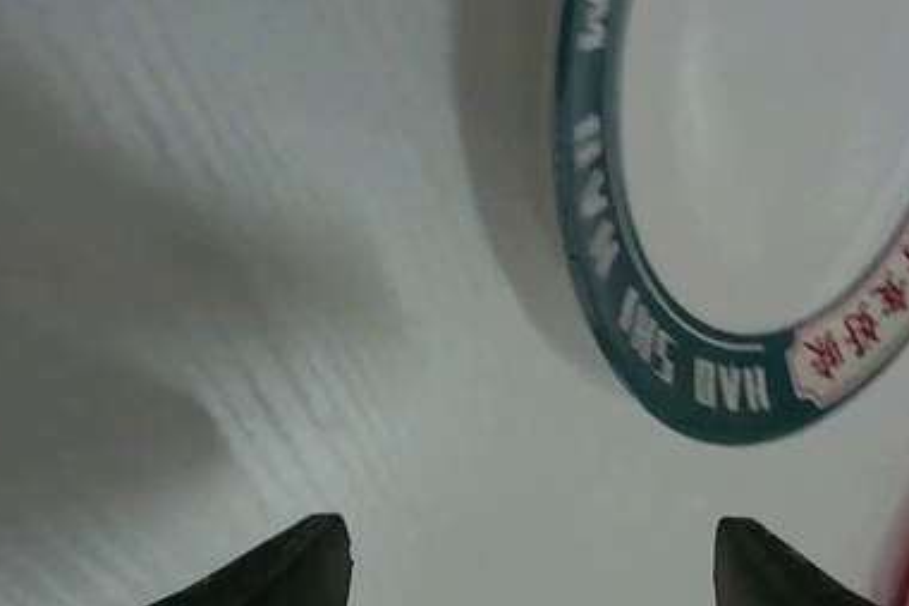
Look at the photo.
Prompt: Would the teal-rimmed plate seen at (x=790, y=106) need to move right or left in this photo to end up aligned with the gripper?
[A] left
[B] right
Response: A

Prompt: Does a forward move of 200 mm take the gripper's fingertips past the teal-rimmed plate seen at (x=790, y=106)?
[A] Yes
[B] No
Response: A

